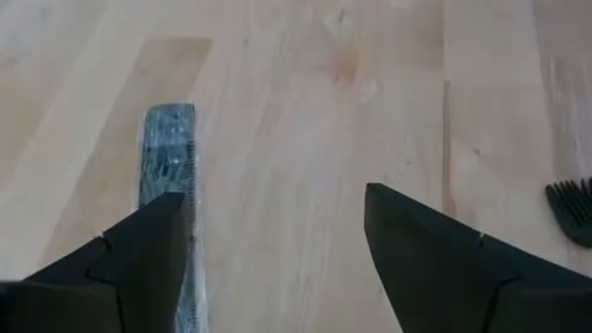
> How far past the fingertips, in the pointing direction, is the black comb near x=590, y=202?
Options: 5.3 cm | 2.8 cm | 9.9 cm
5.3 cm
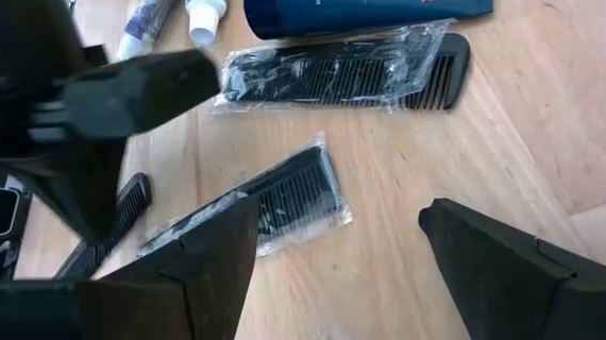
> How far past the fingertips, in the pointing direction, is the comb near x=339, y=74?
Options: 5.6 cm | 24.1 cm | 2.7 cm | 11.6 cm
5.6 cm
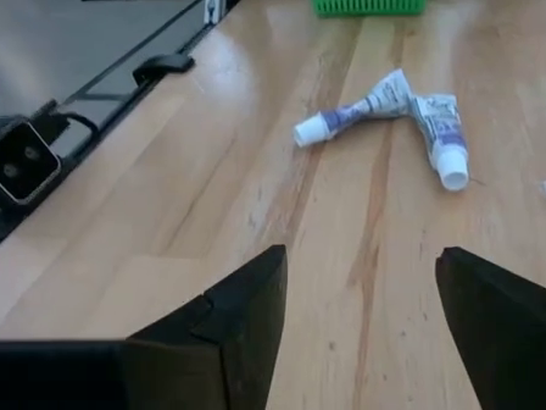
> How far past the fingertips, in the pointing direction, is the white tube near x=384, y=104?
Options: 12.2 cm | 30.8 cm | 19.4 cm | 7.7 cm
19.4 cm
